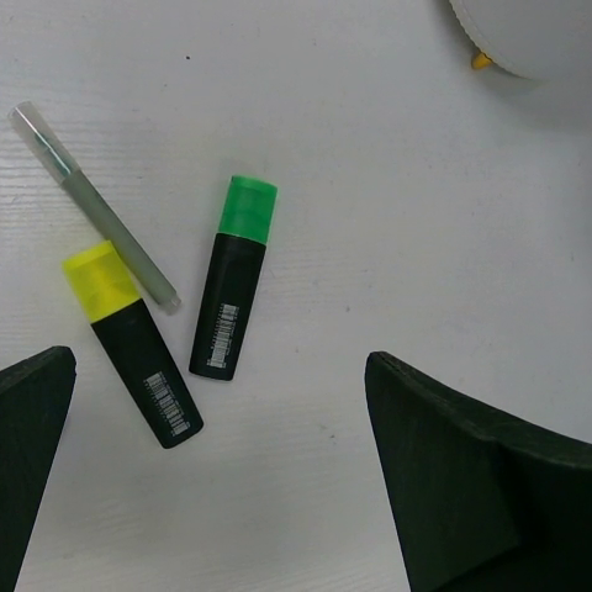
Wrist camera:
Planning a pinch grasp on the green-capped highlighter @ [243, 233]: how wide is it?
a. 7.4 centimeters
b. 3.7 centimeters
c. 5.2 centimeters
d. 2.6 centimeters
d
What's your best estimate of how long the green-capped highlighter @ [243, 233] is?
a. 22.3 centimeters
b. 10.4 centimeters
b
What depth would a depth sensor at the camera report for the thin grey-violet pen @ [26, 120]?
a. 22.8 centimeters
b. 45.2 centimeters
a
